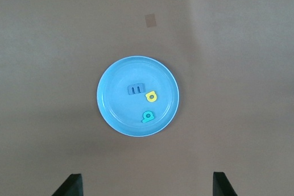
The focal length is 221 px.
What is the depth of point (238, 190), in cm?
59.6
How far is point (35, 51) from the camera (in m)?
0.537
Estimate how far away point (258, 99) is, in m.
0.561
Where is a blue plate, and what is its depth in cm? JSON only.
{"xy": [114, 113], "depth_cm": 55.2}
